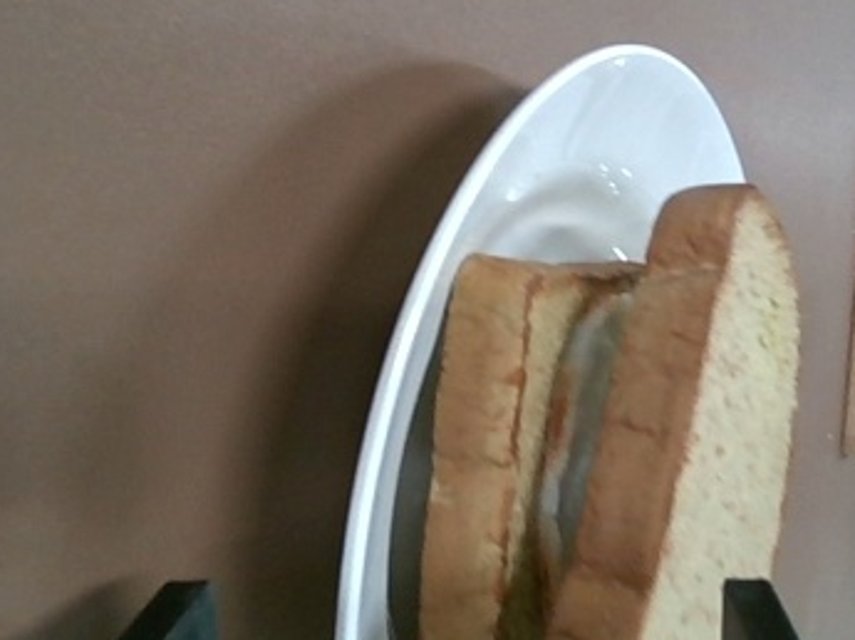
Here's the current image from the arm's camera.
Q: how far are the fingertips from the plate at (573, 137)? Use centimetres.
My estimate: 11.1 centimeters.

